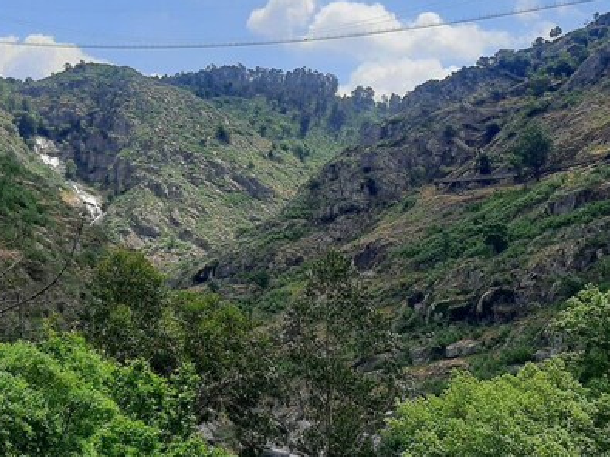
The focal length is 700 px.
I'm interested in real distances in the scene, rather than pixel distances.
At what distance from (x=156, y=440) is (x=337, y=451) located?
1045 centimetres

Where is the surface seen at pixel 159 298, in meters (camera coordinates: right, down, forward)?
(-11.43, 5.50, 54.96)

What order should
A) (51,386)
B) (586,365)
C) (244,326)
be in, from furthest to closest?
(244,326), (586,365), (51,386)

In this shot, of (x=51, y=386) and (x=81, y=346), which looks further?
(x=81, y=346)

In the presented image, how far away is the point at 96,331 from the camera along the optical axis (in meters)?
44.5

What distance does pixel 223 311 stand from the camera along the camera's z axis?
6371 cm

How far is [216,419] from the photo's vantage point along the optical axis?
5747 cm

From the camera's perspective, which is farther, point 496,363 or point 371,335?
point 496,363

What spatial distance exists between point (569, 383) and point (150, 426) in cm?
1396

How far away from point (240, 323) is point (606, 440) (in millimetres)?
42982

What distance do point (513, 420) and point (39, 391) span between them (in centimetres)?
1237

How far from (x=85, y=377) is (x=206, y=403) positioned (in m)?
36.0

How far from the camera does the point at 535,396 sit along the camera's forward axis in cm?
2181

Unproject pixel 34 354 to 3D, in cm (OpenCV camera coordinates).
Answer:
(-572, 266, 1477)

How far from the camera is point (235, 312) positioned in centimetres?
6424

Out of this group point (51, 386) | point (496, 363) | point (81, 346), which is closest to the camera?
point (51, 386)

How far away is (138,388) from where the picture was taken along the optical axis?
20.3m

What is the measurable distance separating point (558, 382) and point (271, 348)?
32783 mm

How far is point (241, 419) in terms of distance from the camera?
54.7m

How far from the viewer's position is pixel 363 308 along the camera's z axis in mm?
28873

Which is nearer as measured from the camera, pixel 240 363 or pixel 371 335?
pixel 371 335

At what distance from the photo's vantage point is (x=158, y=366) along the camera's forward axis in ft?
167

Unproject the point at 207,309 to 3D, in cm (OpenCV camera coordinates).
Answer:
(-911, 753, 6541)
